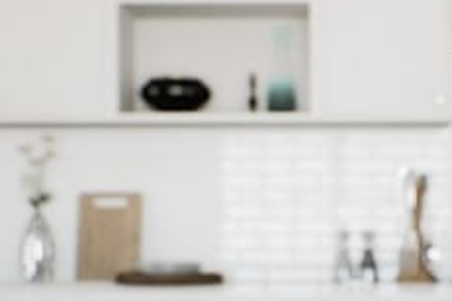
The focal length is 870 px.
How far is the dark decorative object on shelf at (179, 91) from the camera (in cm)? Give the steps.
Edges: (139, 94), (211, 94)
Physical size ≈ 25.7 cm
Size in pixels = 211 - 139 = 72 px
Distance from the camera = focal length * physical size / size in pixels = 870 * 25.7 / 72 = 310.5 cm
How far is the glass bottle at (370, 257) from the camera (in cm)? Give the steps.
Edges: (368, 230), (373, 283)
Physical size ≈ 18.9 cm
Size in pixels = sqrt((373 - 368)^2 + (283 - 230)^2) = 53 px
Distance from the camera = focal length * physical size / size in pixels = 870 * 18.9 / 53 = 310.2 cm
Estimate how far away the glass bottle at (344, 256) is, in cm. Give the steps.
Edges: (343, 229), (343, 281)
Physical size ≈ 19.3 cm
Size in pixels = 281 - 229 = 52 px
Distance from the camera = focal length * physical size / size in pixels = 870 * 19.3 / 52 = 322.9 cm
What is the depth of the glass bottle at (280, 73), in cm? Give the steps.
Edges: (282, 25), (281, 112)
Physical size ≈ 32.1 cm
Size in pixels = sqrt((282 - 281)^2 + (112 - 25)^2) = 87 px
Distance from the camera = focal length * physical size / size in pixels = 870 * 32.1 / 87 = 321.0 cm
